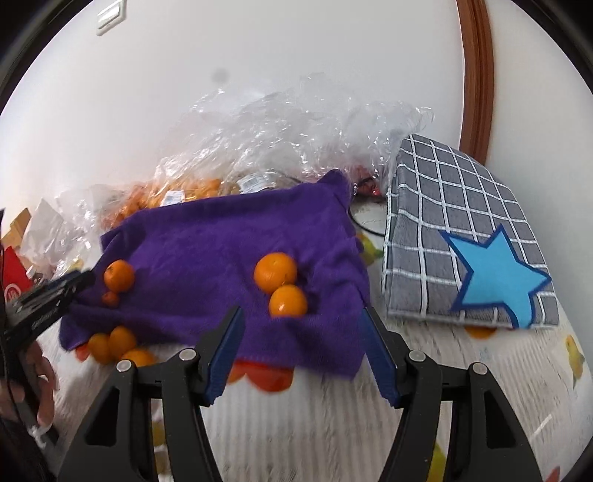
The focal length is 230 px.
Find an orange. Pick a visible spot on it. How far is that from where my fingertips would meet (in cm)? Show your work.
Where the fingertips would meet: pixel (302, 314), depth ≈ 12.9 cm
Orange: pixel (274, 270), depth ≈ 20.5 cm
Ahead = object depth - fingertip depth = 20.5 - 12.9 = 7.6 cm
Right of the fingertips ≈ -2.4 cm
Down from the fingertips ≈ -2.0 cm
Total distance = √(ahead² + right² + down²) = √(7.6² + (-2.4)² + (-2.0)²) = 8.2 cm
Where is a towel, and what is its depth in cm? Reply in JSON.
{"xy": [194, 255], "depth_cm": 27.1}
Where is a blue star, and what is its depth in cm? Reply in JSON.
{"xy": [486, 287], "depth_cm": 17.1}
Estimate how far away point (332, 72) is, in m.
0.335
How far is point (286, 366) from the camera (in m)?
0.164
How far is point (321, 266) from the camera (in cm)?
20.3
